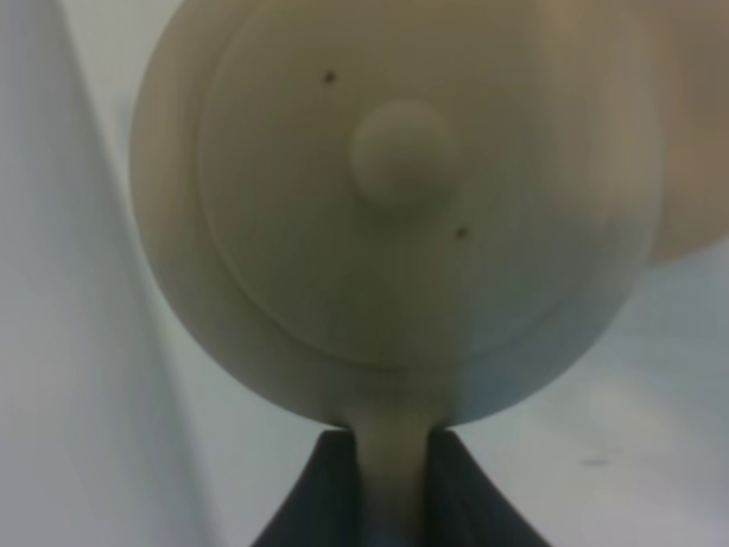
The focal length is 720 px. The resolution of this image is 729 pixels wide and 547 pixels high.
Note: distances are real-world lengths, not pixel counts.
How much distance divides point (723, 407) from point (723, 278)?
1.87 inches

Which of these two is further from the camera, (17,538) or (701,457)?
(17,538)

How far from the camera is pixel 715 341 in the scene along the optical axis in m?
0.231

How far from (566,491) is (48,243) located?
11.79 inches

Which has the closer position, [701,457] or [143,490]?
[701,457]

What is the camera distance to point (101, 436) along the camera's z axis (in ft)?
1.552

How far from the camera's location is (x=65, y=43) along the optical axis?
34.2cm

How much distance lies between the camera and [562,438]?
0.929 feet

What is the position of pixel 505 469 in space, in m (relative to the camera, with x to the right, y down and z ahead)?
(0.060, 0.083, 0.309)

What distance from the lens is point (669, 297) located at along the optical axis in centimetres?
23.3

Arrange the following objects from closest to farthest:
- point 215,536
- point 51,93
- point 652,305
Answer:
point 652,305, point 51,93, point 215,536

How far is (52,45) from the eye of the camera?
1.136 ft

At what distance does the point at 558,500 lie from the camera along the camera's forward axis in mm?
301

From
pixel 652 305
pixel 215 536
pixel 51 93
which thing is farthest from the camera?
pixel 215 536

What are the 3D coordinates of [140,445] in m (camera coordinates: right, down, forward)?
(-0.144, 0.111, 0.469)

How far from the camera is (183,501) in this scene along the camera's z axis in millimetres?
492

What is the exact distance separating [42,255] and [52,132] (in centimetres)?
7.7

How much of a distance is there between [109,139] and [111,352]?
13.8cm

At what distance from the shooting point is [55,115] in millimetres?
366

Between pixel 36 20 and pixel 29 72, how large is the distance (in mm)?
28

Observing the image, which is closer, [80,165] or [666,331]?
[666,331]

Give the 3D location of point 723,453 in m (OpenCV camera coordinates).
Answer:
(0.122, 0.061, 0.248)

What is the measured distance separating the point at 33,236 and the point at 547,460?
0.299m
